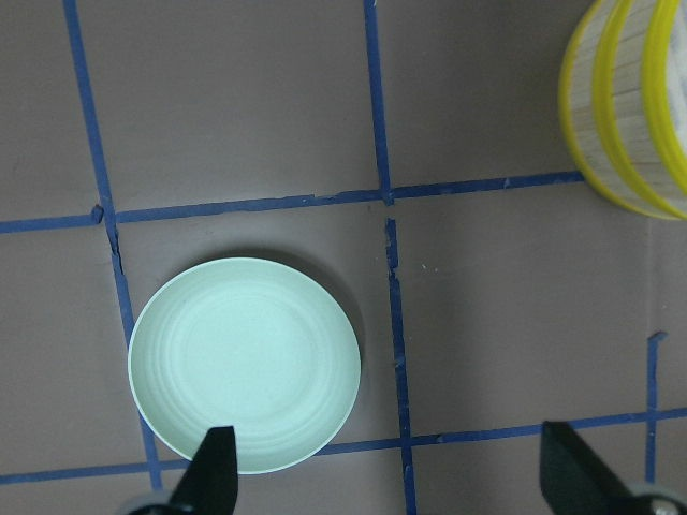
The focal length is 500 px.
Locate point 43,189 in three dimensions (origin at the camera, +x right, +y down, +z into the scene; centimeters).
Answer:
(-26.0, -6.0, 42.7)

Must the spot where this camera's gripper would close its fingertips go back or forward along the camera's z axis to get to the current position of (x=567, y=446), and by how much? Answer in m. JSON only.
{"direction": "back", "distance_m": 0.029}

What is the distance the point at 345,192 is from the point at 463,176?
10.5 cm

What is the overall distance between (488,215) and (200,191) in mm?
256

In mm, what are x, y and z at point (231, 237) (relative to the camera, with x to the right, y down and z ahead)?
(-102, -19, 441)

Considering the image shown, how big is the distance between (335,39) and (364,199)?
13.5cm

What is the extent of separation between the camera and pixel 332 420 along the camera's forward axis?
45.3 cm

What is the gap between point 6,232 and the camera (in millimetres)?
431

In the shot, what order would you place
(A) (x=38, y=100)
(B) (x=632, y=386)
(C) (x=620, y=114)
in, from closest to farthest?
(C) (x=620, y=114) → (A) (x=38, y=100) → (B) (x=632, y=386)

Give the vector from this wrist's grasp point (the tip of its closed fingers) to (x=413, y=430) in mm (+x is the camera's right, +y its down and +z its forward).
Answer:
(53, 108, 320)

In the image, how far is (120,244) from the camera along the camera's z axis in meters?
0.438

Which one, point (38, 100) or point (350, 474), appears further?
point (350, 474)

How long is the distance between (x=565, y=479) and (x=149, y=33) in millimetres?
430

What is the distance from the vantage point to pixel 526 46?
422mm

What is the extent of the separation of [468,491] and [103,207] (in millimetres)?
436

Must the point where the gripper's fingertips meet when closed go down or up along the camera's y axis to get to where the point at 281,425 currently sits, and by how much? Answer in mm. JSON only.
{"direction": "down", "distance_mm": 98}

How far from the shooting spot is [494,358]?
1.543ft

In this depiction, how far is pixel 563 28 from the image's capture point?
420 mm

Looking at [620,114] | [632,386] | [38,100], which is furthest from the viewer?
[632,386]

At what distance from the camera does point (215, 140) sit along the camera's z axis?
0.425m

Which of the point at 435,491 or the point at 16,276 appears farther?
the point at 435,491

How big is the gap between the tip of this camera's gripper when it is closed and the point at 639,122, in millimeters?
297

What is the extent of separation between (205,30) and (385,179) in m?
0.194

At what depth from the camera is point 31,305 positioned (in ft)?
1.457

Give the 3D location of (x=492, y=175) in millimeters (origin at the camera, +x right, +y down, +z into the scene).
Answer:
(129, -74, 440)

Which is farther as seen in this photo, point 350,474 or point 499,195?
point 350,474

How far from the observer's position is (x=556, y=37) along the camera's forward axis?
0.421 meters
